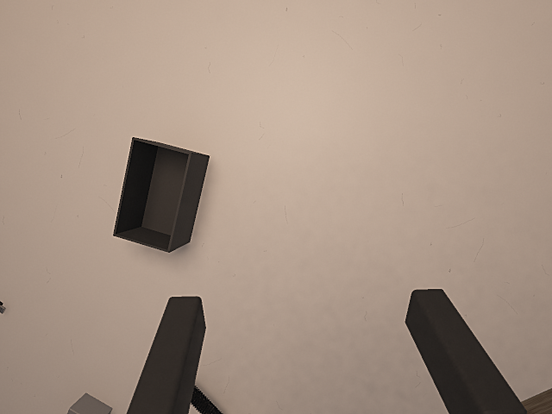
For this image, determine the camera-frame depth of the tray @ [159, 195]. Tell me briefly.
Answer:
The camera is 13.6 inches from the tray @ [159, 195].
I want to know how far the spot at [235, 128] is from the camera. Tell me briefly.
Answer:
Close to 13.0 inches.
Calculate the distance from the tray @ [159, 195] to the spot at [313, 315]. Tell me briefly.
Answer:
About 7.9 inches.
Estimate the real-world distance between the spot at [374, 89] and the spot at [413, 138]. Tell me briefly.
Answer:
~2.3 inches
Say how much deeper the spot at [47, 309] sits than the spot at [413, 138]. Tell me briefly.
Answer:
By about 2.8 inches.
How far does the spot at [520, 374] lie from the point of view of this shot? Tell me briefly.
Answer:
I'd estimate 12.4 inches.
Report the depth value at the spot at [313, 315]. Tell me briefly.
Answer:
13.3 inches, roughly.
